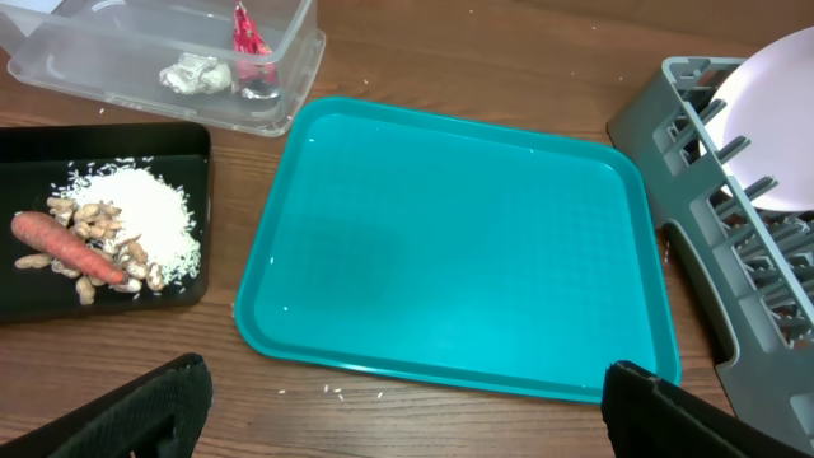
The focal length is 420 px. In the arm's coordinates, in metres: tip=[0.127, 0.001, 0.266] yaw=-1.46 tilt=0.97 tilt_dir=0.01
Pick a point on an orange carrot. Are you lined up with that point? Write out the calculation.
Orange carrot: at (41, 233)
Going straight down, the gripper lands at: (356, 435)
Gap right in the picture ≈ -0.273 m
Gap up in the picture ≈ 0.143 m
Picture right, in the arm's axes = (cos(yaw), sin(yaw)) = (cos(-1.46), sin(-1.46)) = (0.111, -0.994)
Picture up, in the arm's axes = (-sin(yaw), cos(yaw)) = (0.994, 0.111)
Move = gap right × picture right + gap up × picture up = -0.273 × (0.111, -0.994) + 0.143 × (0.994, 0.111) = (0.112, 0.287) m
Goal = tip + move = (0.127, 0.001) + (0.112, 0.287) = (0.239, 0.288) m
Length of the move = √(0.112² + 0.287²) = 0.308 m
Lined up (within 0.02 m)? 0.308 ≥ 0.02, so no
